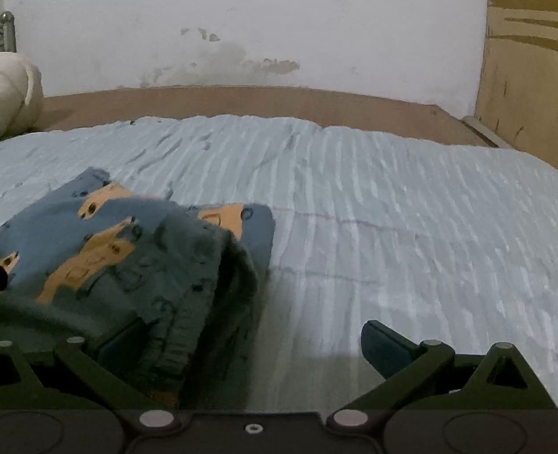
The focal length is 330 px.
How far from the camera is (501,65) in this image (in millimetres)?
863

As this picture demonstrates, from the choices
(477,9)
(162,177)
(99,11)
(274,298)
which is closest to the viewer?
(274,298)

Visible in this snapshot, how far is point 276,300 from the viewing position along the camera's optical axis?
192 millimetres

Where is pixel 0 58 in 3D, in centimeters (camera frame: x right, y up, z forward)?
(-76.1, 49.2, 58.4)

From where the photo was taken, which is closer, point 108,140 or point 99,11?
point 108,140

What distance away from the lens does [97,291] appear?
0.157 meters

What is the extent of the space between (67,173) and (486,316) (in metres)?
0.478

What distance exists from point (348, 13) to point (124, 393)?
131.5 cm

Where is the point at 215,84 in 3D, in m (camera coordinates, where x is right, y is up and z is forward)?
(-0.252, 0.584, 1.251)

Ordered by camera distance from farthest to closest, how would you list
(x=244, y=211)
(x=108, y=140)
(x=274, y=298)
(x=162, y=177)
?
1. (x=108, y=140)
2. (x=162, y=177)
3. (x=244, y=211)
4. (x=274, y=298)

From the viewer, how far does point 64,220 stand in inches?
8.39

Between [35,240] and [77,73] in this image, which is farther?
[77,73]

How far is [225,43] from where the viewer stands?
1154 mm

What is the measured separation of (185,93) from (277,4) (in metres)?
0.495

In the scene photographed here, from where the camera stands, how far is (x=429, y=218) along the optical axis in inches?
11.37

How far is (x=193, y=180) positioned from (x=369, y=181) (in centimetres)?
18.3

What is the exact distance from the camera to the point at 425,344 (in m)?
0.093

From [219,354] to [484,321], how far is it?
0.167 metres

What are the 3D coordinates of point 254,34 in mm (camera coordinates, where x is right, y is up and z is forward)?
(-81, 745, 1124)

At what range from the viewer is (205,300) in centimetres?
15.7

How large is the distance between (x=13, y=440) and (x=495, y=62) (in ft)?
4.487

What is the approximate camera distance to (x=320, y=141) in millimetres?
415

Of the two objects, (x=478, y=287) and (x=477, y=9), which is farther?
(x=477, y=9)
